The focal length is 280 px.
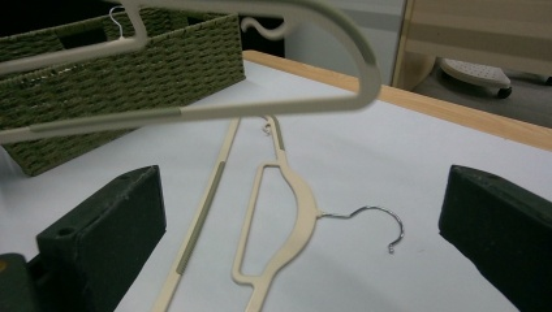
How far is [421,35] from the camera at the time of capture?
4.338 ft

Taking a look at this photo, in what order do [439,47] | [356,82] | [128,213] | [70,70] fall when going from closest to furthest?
[128,213], [70,70], [356,82], [439,47]

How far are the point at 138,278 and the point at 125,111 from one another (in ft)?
0.862

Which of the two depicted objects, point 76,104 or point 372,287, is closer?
point 372,287

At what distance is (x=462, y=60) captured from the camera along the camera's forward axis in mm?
1261

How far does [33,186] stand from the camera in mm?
349

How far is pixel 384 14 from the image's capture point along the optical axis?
135.6cm

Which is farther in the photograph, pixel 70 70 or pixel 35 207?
pixel 70 70

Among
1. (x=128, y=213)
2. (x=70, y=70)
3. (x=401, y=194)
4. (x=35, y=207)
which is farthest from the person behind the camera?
(x=70, y=70)

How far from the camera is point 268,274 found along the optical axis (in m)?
0.237

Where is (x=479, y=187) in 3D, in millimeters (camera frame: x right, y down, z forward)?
(56, 9, 77)

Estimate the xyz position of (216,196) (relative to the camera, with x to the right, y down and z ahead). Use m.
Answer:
(-0.065, 0.046, 0.314)

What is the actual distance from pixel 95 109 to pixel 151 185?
0.376 metres

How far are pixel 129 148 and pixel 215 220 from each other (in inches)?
7.71

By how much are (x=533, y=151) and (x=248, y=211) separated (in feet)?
1.114

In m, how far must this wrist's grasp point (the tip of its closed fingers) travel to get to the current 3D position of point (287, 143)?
0.271

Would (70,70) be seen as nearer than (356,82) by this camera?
Yes

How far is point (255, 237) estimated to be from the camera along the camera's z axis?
0.882 ft

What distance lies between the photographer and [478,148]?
13.51 inches

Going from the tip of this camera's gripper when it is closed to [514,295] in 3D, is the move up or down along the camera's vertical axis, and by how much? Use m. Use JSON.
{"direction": "down", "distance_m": 0.028}

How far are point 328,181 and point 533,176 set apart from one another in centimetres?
21.7

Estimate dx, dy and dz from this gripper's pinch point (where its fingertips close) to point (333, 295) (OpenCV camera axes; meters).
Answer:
(0.037, 0.103, 0.108)

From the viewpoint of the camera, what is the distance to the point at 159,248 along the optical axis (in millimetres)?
265

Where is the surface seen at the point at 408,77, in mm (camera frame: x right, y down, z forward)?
(752, -445, 1596)

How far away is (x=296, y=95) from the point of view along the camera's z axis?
487 mm

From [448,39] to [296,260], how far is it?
4.601 feet

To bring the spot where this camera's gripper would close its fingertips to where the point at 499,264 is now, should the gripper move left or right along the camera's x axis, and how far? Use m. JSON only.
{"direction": "right", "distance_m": 0.049}
